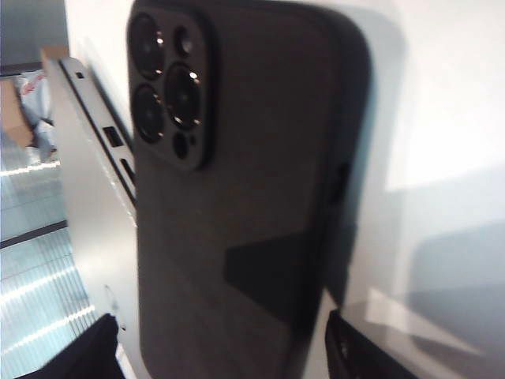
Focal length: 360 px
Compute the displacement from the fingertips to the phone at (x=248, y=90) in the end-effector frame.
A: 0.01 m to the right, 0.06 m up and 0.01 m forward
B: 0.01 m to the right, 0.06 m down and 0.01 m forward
A

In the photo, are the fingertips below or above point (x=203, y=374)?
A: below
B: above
B

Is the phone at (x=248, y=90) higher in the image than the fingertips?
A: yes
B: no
A

